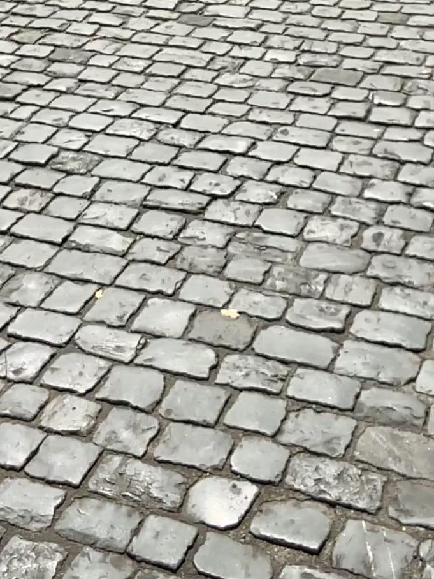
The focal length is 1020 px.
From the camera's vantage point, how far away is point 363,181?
9.81 ft

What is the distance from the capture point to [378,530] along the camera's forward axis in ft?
6.44

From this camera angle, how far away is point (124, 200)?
295 cm

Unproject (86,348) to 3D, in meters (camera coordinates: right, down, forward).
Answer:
(-0.31, 0.14, 2.41)

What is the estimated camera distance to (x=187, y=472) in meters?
2.10

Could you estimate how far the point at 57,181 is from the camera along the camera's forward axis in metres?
3.06

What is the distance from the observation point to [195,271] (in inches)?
105

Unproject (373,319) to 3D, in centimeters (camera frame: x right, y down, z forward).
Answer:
(38, 7, 247)

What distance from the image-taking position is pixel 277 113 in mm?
3360

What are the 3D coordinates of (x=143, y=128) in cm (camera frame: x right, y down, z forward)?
(-24, -53, 332)

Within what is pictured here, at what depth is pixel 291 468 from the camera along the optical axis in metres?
2.10

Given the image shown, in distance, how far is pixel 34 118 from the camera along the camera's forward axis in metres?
3.41
